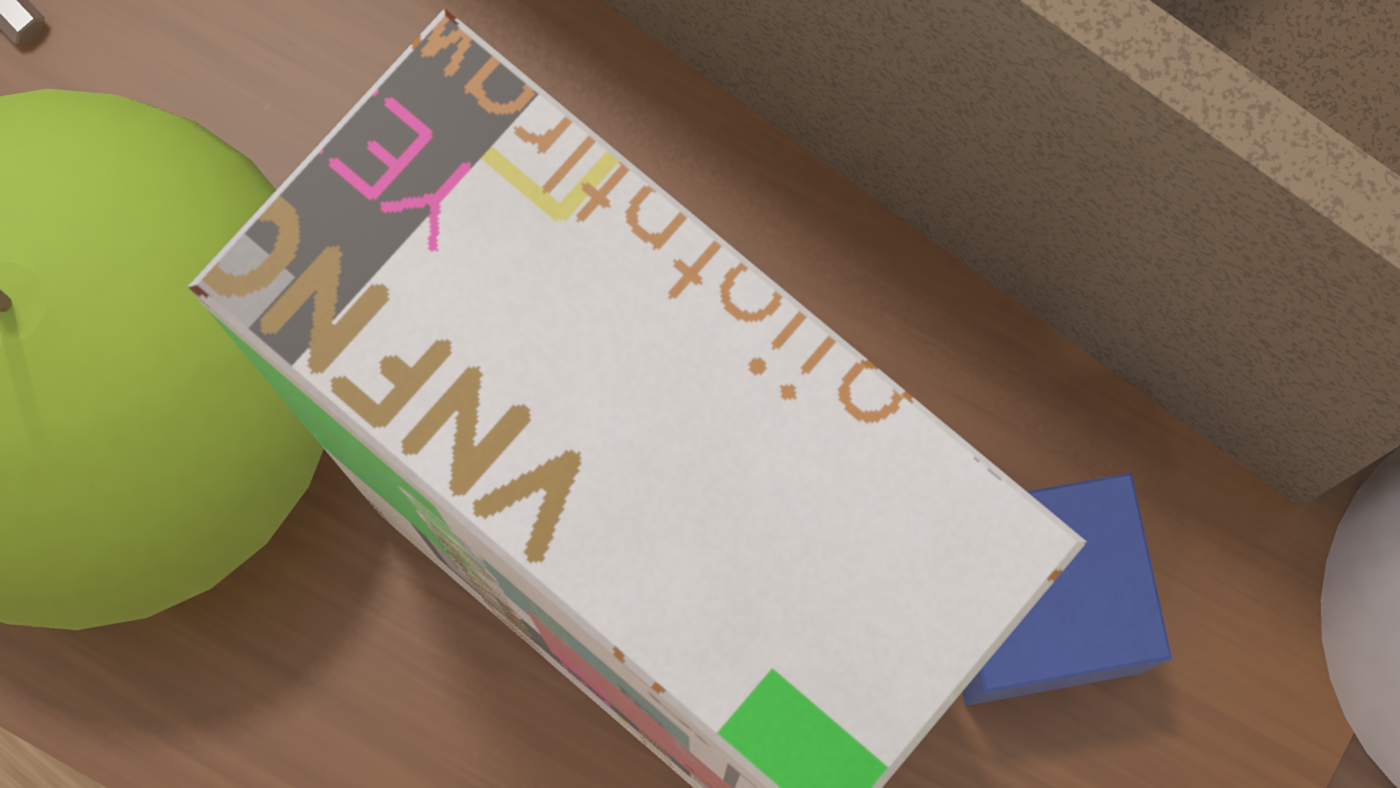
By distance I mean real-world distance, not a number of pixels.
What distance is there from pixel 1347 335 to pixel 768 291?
11.4cm

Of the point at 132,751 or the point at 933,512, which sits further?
the point at 132,751

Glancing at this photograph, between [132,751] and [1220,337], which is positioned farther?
[132,751]

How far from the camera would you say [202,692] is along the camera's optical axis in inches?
16.51

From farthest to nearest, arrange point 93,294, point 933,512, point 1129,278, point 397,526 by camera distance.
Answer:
point 397,526, point 1129,278, point 93,294, point 933,512

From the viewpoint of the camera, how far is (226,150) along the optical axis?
38.3cm

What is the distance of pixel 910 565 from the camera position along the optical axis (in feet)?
0.84

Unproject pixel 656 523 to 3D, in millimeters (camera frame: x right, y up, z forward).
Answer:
(-4, -13, 256)

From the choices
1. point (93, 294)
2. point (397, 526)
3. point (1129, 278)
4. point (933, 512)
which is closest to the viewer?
point (933, 512)

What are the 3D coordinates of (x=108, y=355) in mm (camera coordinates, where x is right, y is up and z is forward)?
(-83, 5, 354)

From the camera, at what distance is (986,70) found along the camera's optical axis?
346 millimetres

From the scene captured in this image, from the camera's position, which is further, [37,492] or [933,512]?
[37,492]

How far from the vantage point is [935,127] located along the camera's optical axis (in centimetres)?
38.1

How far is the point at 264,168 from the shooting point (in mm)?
437

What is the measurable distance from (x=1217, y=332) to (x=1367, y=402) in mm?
27

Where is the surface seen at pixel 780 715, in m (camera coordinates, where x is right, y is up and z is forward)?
(0.008, -0.032, 0.253)

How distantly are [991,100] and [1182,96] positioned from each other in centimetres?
4.5

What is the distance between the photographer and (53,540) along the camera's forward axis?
1.181ft

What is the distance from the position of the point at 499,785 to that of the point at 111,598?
0.08 meters

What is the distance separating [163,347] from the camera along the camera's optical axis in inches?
14.06

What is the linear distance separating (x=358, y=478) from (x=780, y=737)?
0.400 feet

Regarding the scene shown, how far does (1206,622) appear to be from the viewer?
16.61 inches

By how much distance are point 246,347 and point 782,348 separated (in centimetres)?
6.1
